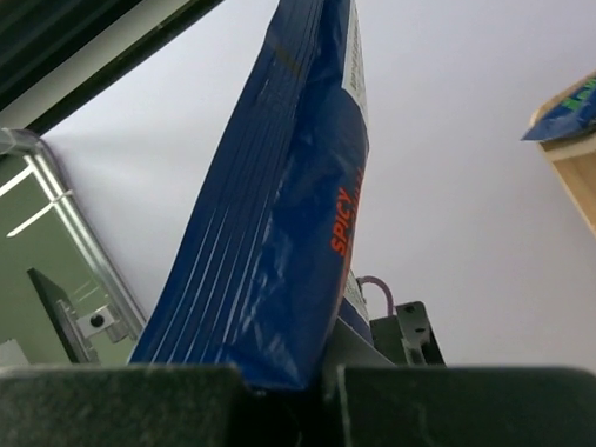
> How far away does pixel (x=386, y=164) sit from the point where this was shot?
Pixel (x=386, y=164) sits about 74.5 cm away.
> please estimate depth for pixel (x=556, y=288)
Roughly 70.3 cm from the viewpoint.
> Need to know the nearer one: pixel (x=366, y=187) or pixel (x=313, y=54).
That would be pixel (x=313, y=54).
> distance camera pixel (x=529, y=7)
69.1 cm from the camera.
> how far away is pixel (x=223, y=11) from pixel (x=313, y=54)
I'd say 74.7 cm.
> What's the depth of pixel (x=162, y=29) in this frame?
Somewhere near 229.3 cm.
